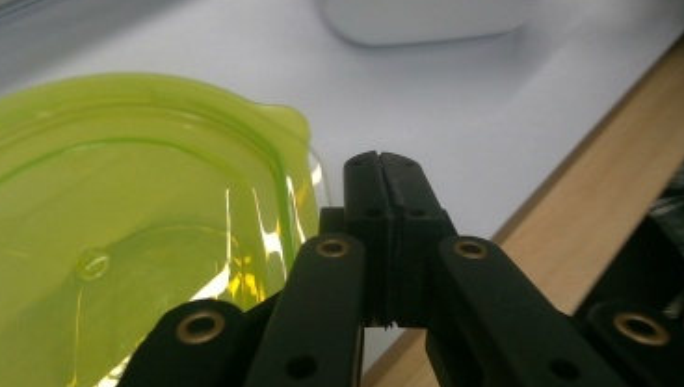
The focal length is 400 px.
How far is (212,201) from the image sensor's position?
0.156 meters

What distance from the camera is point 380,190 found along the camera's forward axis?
0.325 ft

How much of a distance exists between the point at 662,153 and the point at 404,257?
18.9 cm

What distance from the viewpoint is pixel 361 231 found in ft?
0.285

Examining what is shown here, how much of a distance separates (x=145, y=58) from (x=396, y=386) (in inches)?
7.19

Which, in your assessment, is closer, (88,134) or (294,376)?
(294,376)

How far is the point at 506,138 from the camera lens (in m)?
0.190

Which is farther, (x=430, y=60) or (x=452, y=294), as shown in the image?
(x=430, y=60)

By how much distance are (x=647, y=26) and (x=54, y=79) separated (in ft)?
1.059

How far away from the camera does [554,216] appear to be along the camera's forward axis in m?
0.177

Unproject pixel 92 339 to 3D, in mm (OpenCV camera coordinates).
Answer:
(-76, 44, 123)

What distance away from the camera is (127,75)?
0.595 feet

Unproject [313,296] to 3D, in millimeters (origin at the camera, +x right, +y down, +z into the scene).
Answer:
(-5, 17, 65)

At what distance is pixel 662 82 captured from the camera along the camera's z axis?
0.220m

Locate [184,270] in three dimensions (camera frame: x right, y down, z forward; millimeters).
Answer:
(-54, 27, 139)

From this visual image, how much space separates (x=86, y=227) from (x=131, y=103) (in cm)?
5.8

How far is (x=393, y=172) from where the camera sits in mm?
112

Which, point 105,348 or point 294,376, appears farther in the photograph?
point 105,348

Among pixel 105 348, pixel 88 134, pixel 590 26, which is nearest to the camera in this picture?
pixel 105 348

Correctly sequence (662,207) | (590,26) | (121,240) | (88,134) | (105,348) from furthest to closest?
(590,26) > (662,207) > (88,134) > (121,240) > (105,348)

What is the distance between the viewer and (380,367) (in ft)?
0.467

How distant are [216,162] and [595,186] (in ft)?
0.562

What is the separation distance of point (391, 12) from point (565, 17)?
108 mm
